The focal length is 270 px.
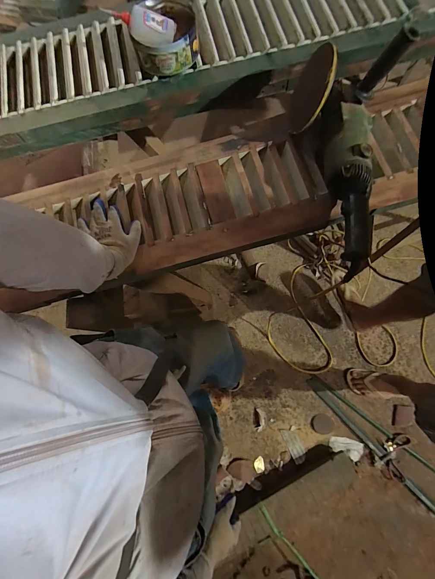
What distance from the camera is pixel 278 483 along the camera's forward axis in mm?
1084

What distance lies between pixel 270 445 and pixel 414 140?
1.150 meters

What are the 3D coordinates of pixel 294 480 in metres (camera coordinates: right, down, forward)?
(0.297, 0.737, 1.060)

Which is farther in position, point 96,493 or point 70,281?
point 70,281

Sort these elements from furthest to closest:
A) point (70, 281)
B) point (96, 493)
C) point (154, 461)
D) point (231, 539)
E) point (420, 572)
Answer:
point (420, 572) → point (231, 539) → point (70, 281) → point (154, 461) → point (96, 493)

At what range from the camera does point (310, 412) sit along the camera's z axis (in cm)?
117.7

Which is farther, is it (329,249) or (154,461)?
(329,249)

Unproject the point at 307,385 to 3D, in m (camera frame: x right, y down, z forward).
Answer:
(0.394, 0.419, 1.198)

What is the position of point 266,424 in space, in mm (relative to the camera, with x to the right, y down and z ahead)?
(211, 575, 1170)

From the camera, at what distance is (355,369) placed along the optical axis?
1.197m

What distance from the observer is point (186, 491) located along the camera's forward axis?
1.048 ft

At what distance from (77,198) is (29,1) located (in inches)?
87.60

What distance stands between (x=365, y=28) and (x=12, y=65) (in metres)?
0.915

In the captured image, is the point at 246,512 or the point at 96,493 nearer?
the point at 96,493

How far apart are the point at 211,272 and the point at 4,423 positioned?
122.4 cm

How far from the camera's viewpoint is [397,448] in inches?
44.19

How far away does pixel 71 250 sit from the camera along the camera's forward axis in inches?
13.87

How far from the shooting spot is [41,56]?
0.715m

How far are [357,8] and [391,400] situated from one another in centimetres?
132.8

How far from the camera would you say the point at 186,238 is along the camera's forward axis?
586 millimetres

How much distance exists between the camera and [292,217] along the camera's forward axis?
57.4 centimetres

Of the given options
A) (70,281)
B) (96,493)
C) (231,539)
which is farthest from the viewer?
(231,539)

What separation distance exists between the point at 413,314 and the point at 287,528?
924mm
